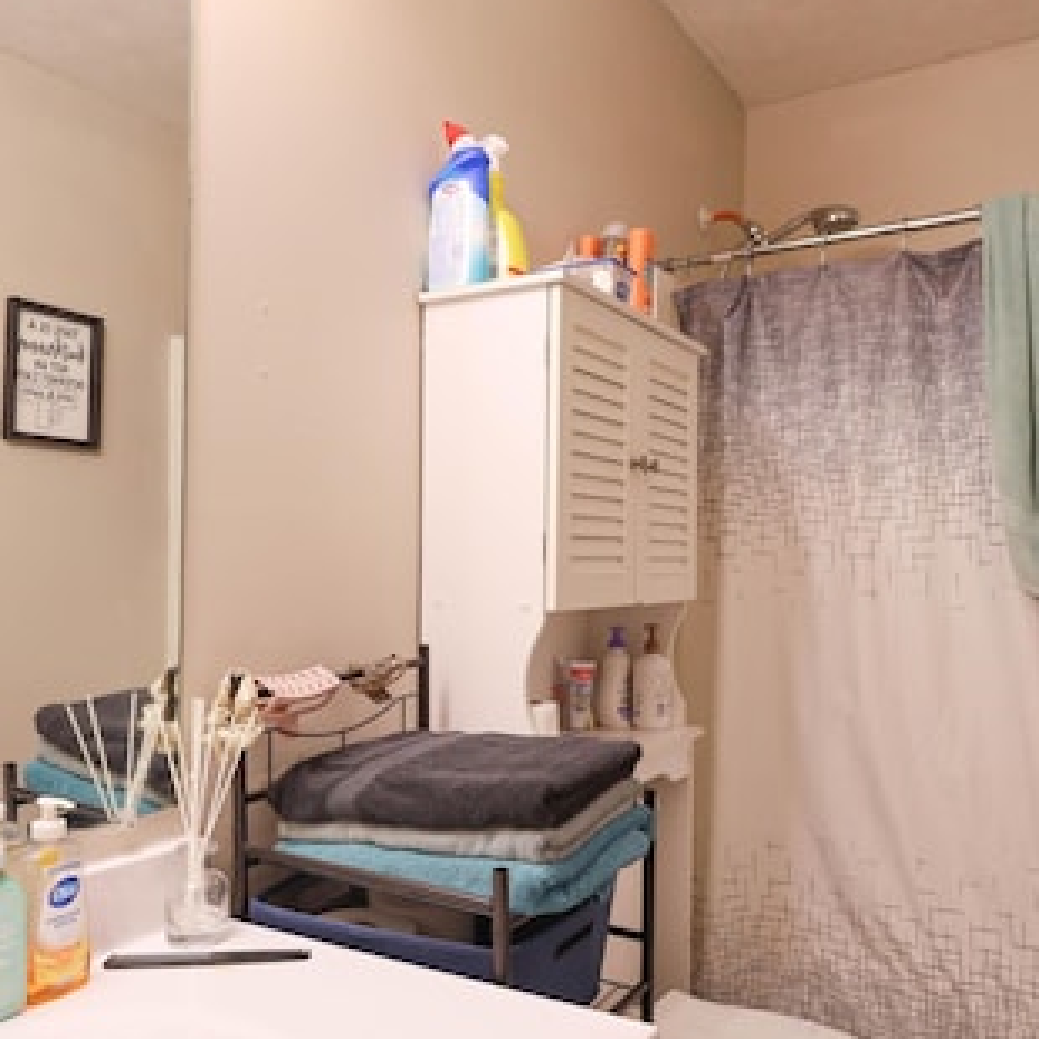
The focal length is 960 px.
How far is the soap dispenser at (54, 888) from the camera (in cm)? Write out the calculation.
Edges: (55, 798), (55, 998)
Real size ≈ 17.0 cm
Size in pixels = 998 - 798 = 200 px
Depth = focal length · real size / size in pixels = 960 · 17.0 / 200 = 81.6 cm
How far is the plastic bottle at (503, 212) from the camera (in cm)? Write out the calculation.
Edges: (499, 135), (515, 277)
Real size ≈ 20.0 cm
Size in pixels = √((515 - 499)² + (277 - 135)²) = 143 px
Depth = focal length · real size / size in pixels = 960 · 20.0 / 143 = 134.3 cm
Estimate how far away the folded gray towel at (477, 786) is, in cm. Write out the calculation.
Edges: (275, 781), (628, 779)
Real size ≈ 36.6 cm
Size in pixels = √((628 - 275)² + (781 - 779)²) = 353 px
Depth = focal length · real size / size in pixels = 960 · 36.6 / 353 = 99.5 cm
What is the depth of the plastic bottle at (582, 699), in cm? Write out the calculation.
Edges: (579, 658), (579, 731)
Real size ≈ 12.1 cm
Size in pixels = 731 - 658 = 73 px
Depth = focal length · real size / size in pixels = 960 · 12.1 / 73 = 159.1 cm
